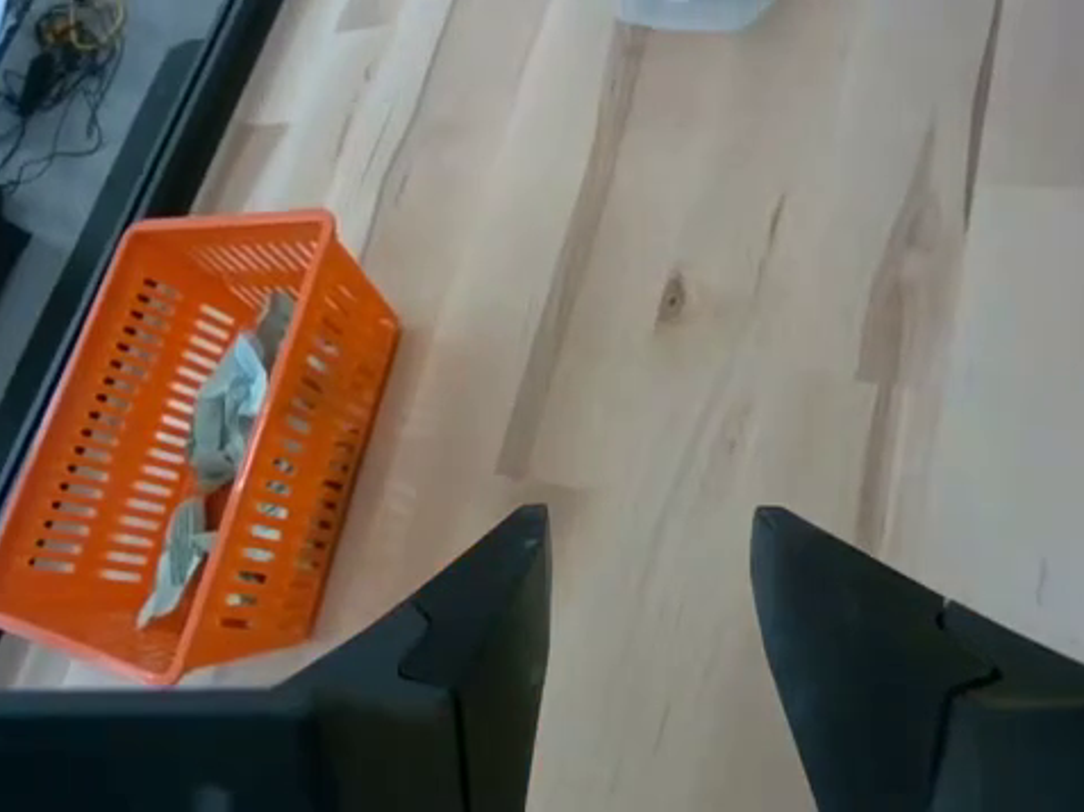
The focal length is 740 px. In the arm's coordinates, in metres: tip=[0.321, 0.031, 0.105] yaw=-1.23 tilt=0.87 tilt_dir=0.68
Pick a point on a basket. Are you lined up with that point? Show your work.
Basket: pixel (194, 485)
Going straight down, the gripper lands at: (765, 638)
Offset right in the picture ≈ -0.221 m
Offset up in the picture ≈ 0.071 m
Picture right, in the arm's axes = (cos(yaw), sin(yaw)) = (cos(-1.23), sin(-1.23)) = (0.334, -0.942)
Picture up, in the arm's axes = (-sin(yaw), cos(yaw)) = (0.942, 0.334)
Move = offset right * picture right + offset up * picture up = -0.221 * (0.334, -0.942) + 0.071 * (0.942, 0.334) = (-0.007, 0.232) m
New position = tip + move = (0.321, 0.031) + (-0.007, 0.232) = (0.314, 0.263) m
Length of the move = sqrt((-0.007)^2 + 0.232^2) = 0.232 m
Lined up (within 0.02 m)? 0.232 >= 0.02, so no
